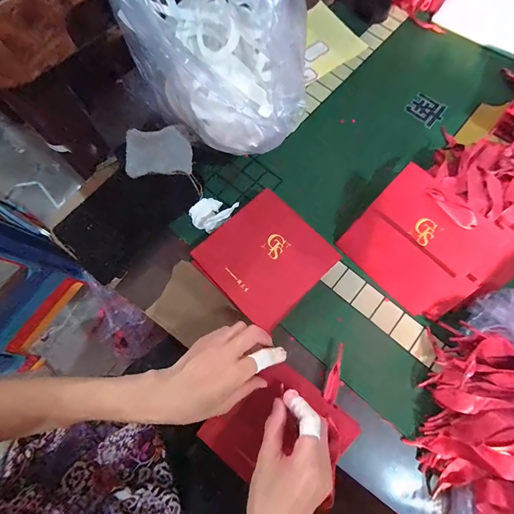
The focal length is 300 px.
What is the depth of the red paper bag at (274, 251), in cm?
38.7
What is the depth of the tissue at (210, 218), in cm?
41.7
